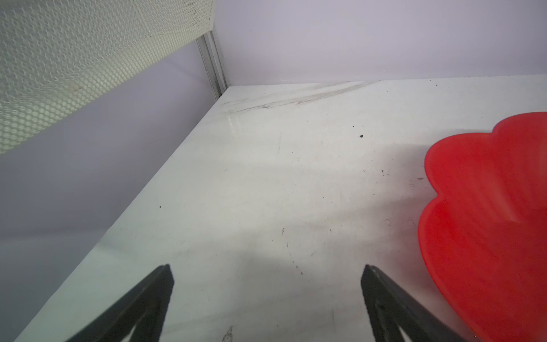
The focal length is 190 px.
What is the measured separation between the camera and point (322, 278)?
15.4cm

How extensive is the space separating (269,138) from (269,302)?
199 mm

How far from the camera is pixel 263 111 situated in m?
0.35

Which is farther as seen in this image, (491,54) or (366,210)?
(491,54)

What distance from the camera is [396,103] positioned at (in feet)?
0.97

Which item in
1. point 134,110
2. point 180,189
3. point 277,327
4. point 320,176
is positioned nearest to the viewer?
point 277,327

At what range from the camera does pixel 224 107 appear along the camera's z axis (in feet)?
1.28

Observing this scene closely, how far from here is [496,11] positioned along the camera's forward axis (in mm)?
280

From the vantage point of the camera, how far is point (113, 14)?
12.1 cm

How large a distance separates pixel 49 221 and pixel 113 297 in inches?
5.04

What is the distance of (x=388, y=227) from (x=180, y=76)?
413mm

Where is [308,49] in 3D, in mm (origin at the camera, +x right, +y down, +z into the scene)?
(79, -221, 381)

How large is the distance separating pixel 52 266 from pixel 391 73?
57.3 cm

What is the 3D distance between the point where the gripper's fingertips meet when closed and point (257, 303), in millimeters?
74

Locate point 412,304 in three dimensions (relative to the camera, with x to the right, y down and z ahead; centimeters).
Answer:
(5.1, 4.5, 6.8)

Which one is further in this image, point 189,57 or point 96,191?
point 189,57

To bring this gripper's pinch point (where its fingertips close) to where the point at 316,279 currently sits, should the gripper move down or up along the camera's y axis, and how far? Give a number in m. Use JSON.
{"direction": "down", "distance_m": 0.032}

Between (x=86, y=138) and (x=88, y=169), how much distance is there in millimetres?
37

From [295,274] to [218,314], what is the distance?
67 millimetres

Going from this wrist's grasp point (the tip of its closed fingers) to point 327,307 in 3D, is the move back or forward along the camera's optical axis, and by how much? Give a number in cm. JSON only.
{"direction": "forward", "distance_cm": 4.7}

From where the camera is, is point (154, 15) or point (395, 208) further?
point (395, 208)

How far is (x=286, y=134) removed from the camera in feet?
0.95

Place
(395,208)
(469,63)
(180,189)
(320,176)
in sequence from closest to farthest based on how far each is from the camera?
(395,208) → (320,176) → (180,189) → (469,63)

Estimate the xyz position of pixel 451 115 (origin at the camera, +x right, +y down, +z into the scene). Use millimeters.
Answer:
(245, -67, 257)

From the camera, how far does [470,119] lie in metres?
0.25

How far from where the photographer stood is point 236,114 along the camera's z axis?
36.1 cm

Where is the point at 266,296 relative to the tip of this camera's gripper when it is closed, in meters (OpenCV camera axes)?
(-0.001, 0.044, 0.058)
